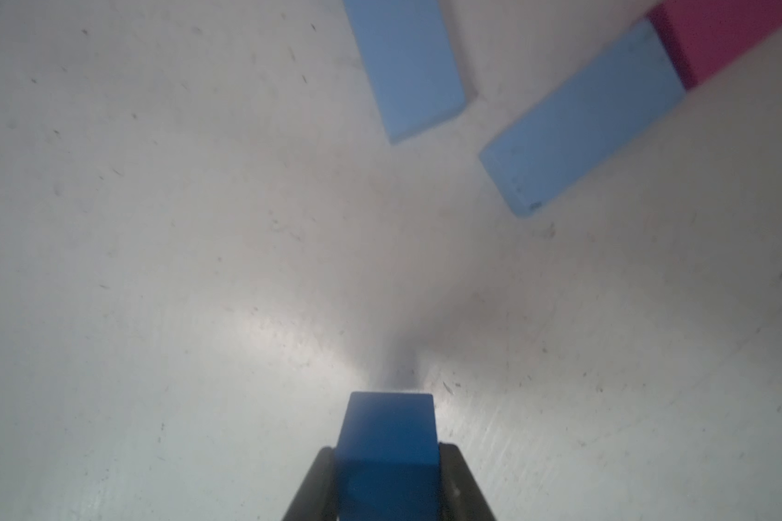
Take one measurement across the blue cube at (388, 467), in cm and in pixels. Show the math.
Real span ≈ 2.6 cm
Edges: (336, 466), (439, 468)
Span in pixels = √((439 - 336)² + (468 - 466)²) = 103 px
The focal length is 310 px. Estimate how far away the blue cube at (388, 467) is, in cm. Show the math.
Distance = focal length · real span / span in pixels = 310 · 2.6 / 103 = 7.8 cm
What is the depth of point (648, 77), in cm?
9.7
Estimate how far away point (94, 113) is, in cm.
11.9
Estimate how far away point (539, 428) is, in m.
0.140
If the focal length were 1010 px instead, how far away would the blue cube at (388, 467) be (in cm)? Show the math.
Distance = focal length · real span / span in pixels = 1010 · 2.6 / 103 = 25.5 cm
